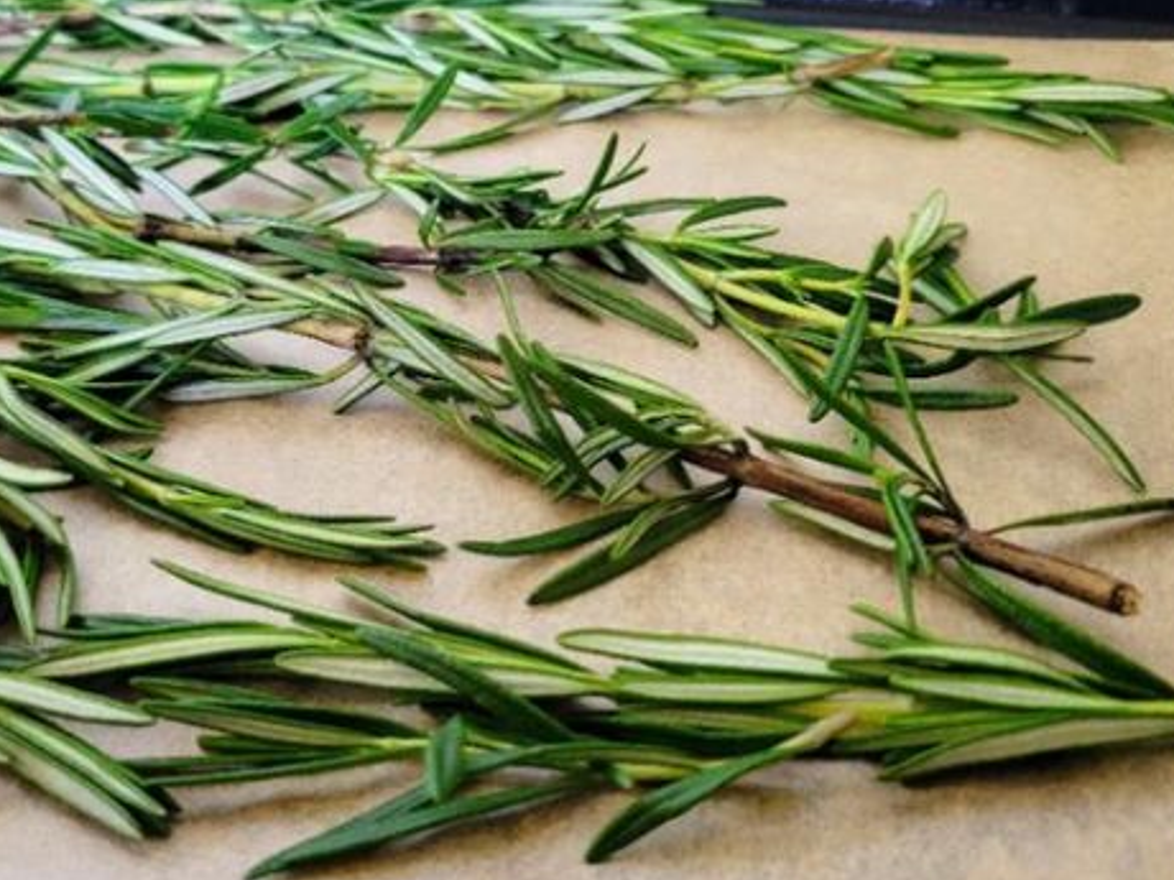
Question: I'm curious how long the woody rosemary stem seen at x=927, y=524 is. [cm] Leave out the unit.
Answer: 6.5

